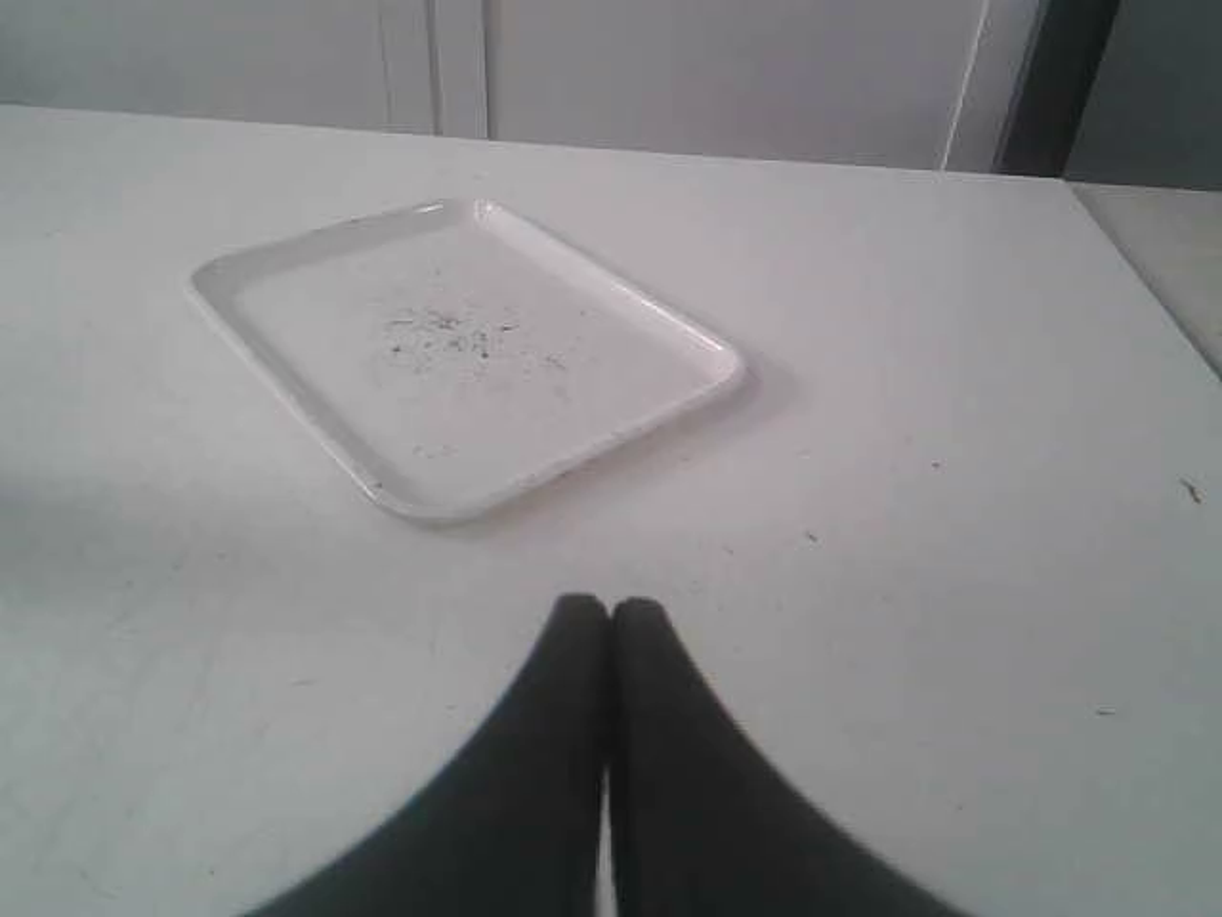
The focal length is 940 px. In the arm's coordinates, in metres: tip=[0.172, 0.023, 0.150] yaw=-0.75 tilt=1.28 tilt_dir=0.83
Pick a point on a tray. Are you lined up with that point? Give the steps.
Tray: at (251, 304)
Where the gripper would land if it went straight down: below the picture
Error right in the picture ≈ -0.186 m
Error up in the picture ≈ 0.355 m
Picture right, in the arm's axes = (cos(yaw), sin(yaw)) = (cos(-0.75), sin(-0.75)) = (0.732, -0.682)
Picture up, in the arm's axes = (-sin(yaw), cos(yaw)) = (0.682, 0.732)
Move = error right × picture right + error up × picture up = -0.186 × (0.732, -0.682) + 0.355 × (0.682, 0.732) = (0.106, 0.387) m
New position = tip + move = (0.172, 0.023) + (0.106, 0.387) = (0.278, 0.410) m
Length of the move = √(0.106² + 0.387²) = 0.401 m
Lined up (within 0.02 m)? 0.401 ≥ 0.02, so no
